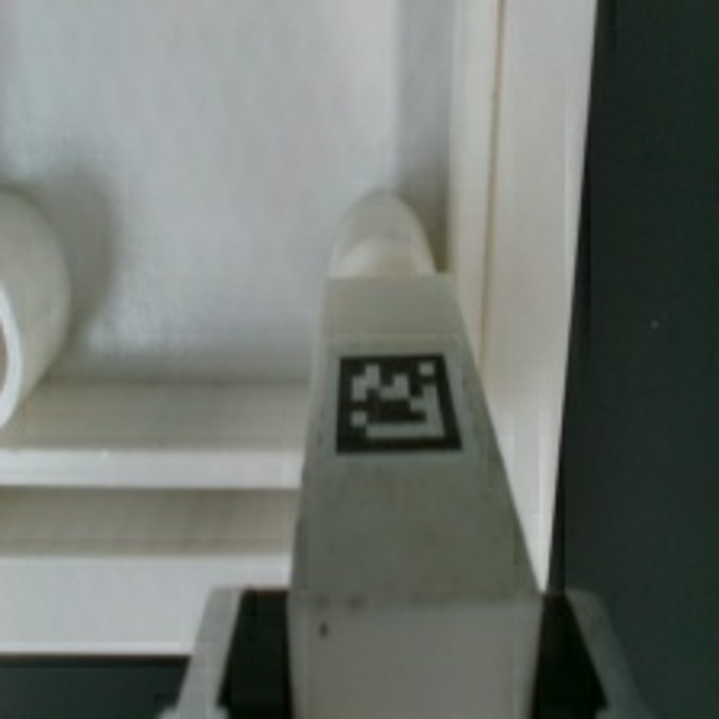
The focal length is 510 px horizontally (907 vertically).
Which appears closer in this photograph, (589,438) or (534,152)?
(534,152)

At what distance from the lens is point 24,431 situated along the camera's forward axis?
0.513 feet

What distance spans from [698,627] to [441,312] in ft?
0.497

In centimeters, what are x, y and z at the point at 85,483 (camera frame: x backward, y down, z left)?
(-15.7, 2.2, 8.6)

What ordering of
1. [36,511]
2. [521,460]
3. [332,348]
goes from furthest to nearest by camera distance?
[36,511], [521,460], [332,348]

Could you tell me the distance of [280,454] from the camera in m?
0.158

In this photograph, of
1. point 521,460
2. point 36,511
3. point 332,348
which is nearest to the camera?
point 332,348

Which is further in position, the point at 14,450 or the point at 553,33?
the point at 14,450

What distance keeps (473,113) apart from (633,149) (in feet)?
0.200

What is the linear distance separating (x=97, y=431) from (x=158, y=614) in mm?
38

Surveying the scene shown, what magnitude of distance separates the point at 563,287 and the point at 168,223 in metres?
0.115

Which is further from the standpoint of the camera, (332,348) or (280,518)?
(280,518)

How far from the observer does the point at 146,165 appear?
0.502ft

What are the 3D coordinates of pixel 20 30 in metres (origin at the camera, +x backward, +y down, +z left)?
(-0.145, -0.052, 0.099)

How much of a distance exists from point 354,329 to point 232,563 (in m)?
0.074

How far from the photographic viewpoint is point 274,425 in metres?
0.162

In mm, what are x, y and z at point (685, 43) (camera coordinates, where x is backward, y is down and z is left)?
(-144, -50, -91)

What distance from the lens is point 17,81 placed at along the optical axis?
148 mm

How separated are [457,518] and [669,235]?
123 mm

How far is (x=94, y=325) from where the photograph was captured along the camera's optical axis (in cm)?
16.4

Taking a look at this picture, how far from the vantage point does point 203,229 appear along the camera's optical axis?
15.7 centimetres

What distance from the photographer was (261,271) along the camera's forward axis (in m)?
0.159

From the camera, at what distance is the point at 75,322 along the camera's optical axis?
0.538 ft
